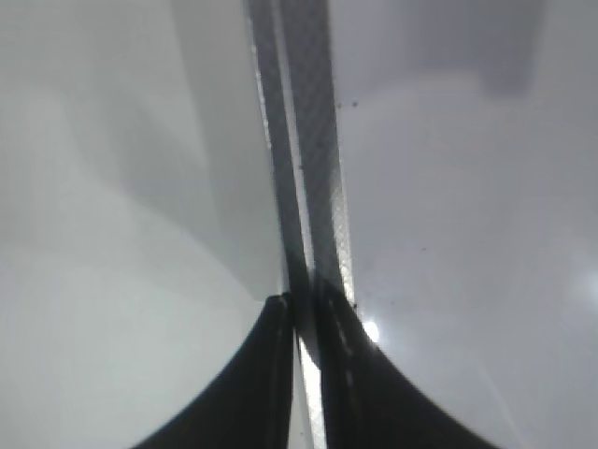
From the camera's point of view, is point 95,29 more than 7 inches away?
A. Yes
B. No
B
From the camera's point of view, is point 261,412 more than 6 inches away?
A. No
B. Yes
A
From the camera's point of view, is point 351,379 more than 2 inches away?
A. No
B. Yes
B
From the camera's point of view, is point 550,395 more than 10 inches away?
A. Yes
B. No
B
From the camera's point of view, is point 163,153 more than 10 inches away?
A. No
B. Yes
A
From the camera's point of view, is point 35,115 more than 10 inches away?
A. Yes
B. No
B
